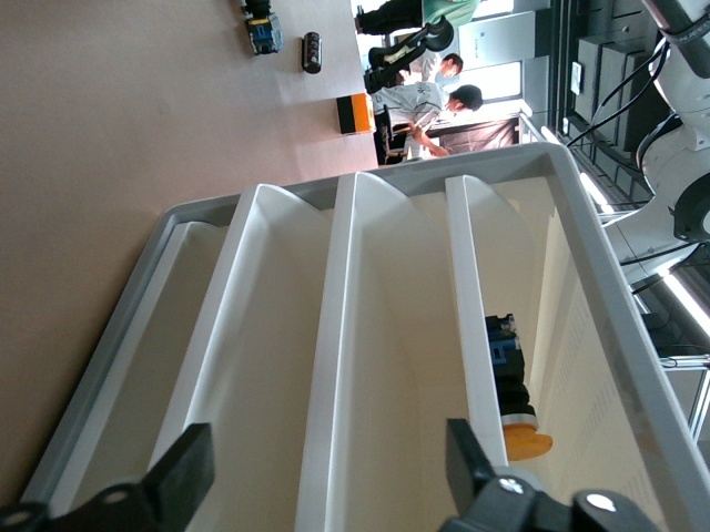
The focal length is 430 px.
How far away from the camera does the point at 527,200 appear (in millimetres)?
286

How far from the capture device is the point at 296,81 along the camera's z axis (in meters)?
0.665

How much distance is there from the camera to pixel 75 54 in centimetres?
26.1

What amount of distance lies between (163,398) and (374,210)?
179 mm

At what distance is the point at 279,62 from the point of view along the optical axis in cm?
60.0

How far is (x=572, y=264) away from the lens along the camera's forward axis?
0.773 feet

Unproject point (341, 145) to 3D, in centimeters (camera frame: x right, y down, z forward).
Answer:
(-3.7, -27.1, 92.9)

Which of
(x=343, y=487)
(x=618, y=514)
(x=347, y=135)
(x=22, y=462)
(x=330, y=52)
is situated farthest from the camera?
(x=347, y=135)

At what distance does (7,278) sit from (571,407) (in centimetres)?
32.8

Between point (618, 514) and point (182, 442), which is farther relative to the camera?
point (182, 442)

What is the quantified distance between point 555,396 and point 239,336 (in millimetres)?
231

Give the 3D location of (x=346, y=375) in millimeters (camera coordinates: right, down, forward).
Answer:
(-6, 51, 209)

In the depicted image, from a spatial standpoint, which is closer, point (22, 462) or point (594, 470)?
point (22, 462)

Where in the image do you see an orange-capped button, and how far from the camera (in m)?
(516,411), 0.238 m

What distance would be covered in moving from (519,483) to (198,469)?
0.098 meters

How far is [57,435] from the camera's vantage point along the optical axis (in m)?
0.221

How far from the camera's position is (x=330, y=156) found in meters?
0.824

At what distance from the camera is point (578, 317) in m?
0.239
